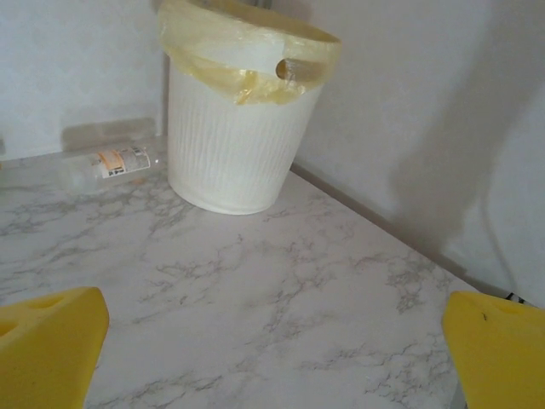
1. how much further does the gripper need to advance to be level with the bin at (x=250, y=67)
around 15.0 in
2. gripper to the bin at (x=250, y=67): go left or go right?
left
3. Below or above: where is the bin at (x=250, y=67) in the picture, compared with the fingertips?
above
